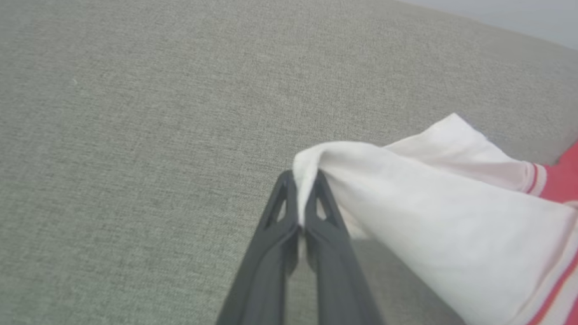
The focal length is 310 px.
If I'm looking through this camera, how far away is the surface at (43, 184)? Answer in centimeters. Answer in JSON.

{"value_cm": 16.8}

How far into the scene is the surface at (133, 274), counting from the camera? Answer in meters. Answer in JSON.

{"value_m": 0.147}

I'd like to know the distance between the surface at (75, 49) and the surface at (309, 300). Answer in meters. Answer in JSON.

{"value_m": 0.233}

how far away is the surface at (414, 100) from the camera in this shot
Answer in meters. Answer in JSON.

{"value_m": 0.232}

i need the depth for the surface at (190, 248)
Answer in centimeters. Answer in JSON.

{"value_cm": 15.5}

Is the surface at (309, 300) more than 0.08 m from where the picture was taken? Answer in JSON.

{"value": true}

